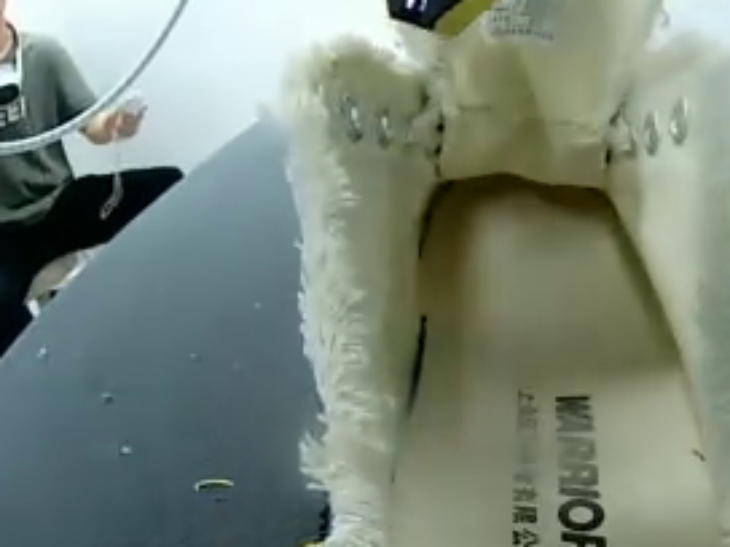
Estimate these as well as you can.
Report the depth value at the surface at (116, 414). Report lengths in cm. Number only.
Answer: 18.6
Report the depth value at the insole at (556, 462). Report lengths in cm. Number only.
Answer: 11.1
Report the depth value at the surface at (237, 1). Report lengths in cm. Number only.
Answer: 140.1
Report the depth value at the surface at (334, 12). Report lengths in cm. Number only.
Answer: 136.0
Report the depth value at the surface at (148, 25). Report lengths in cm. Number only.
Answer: 145.1
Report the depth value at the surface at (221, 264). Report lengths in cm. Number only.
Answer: 27.9
